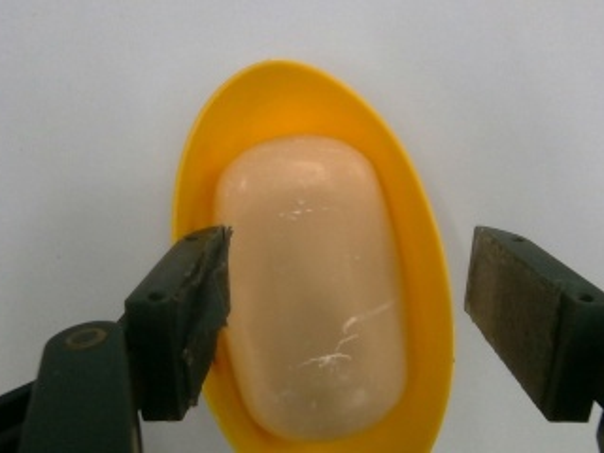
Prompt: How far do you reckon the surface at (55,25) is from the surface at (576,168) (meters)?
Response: 0.235

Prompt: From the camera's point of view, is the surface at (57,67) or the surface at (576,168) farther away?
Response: surface at (576,168)

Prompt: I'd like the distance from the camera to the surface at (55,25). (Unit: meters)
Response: 0.165

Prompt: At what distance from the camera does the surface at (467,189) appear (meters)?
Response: 0.182

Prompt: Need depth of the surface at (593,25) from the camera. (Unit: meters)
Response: 0.193

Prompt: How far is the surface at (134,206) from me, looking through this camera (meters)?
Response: 0.165

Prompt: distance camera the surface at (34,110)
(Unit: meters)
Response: 0.162

